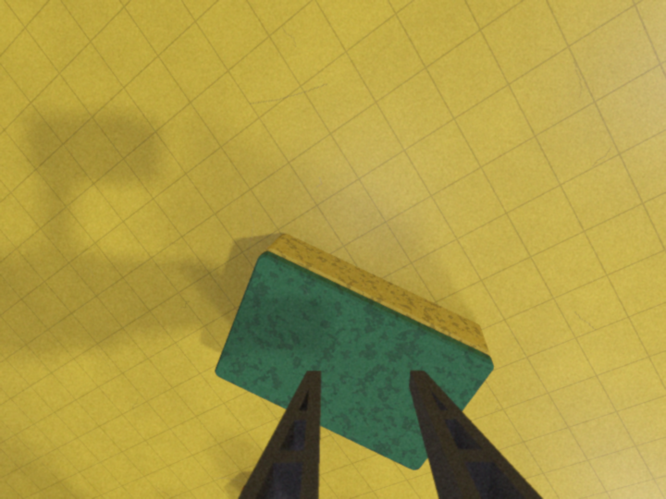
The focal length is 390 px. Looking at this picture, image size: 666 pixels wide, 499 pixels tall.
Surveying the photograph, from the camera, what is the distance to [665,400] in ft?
0.567

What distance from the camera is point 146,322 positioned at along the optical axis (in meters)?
0.208

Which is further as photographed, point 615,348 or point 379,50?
point 615,348

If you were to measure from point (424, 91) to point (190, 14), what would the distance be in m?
0.096

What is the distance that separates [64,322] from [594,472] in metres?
0.285

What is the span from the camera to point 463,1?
137 millimetres

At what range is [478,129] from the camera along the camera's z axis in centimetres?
15.0

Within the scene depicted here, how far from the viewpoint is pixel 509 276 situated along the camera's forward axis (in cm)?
16.7

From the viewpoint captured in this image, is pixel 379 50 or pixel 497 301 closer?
pixel 379 50

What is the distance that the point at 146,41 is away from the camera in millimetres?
160

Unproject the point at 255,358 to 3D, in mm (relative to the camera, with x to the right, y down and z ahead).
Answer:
(-32, 46, 165)

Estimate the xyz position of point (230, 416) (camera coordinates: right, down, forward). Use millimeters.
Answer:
(-57, 93, 220)

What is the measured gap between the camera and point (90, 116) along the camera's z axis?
17.5 cm

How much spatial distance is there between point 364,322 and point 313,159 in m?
0.070

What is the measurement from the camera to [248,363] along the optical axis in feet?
0.547

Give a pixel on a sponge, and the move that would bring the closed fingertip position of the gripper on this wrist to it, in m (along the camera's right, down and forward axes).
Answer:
(350, 346), offset (-0.001, 0.006, 0.056)

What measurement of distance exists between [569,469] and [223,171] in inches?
8.59

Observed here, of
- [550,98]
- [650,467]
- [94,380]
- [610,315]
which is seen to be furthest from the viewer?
[94,380]
